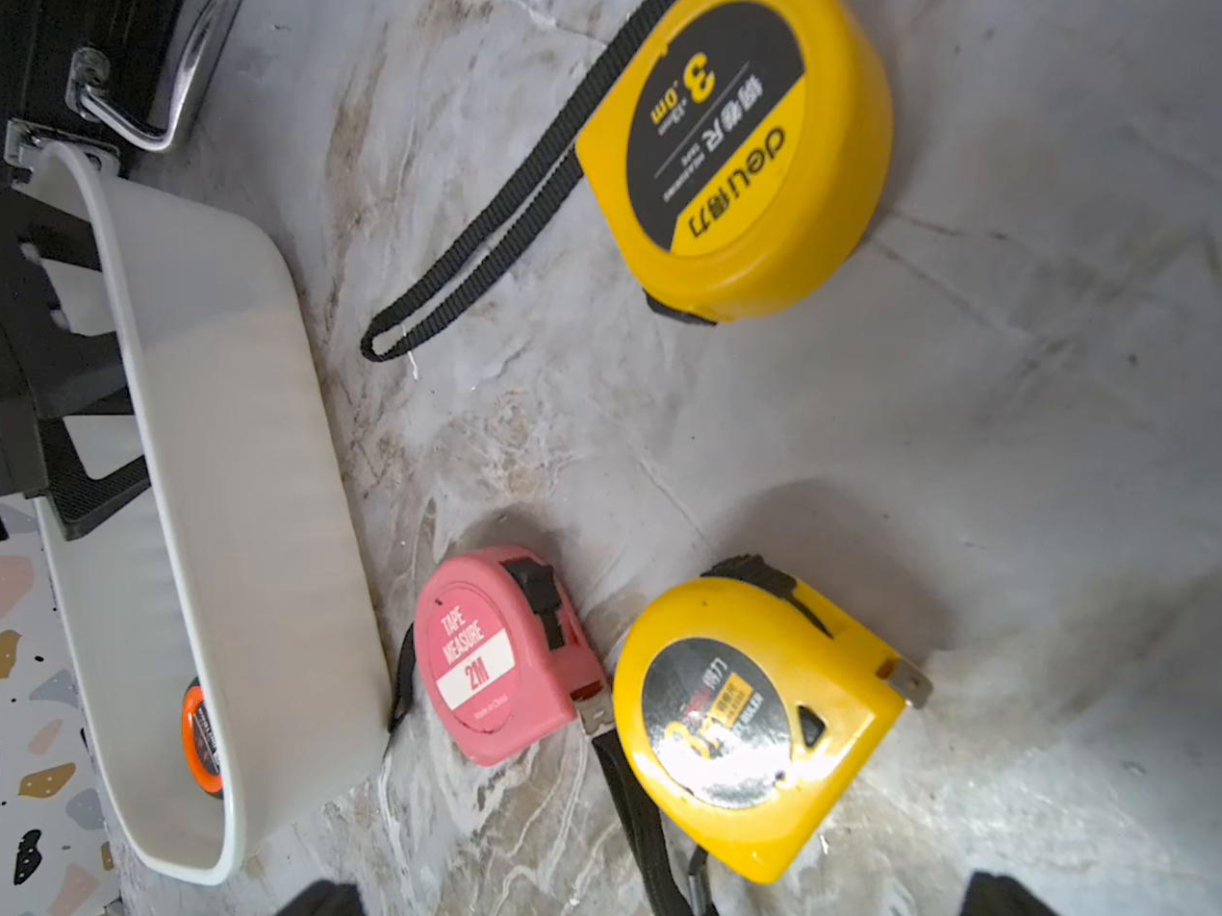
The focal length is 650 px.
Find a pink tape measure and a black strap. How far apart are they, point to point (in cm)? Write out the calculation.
Pink tape measure: pixel (496, 648), depth ≈ 18.4 cm
Black strap: pixel (547, 174), depth ≈ 17.5 cm
Difference across the image ≈ 12.2 cm
Depth difference = 18.4 - 17.5 = 0.9 cm
Total distance = √(difference across the image² + depth difference²) = √(12.2² + 0.9²) = 12.2 cm
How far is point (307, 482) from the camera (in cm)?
24.1
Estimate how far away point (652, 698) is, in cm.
14.3
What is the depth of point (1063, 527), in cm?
11.6
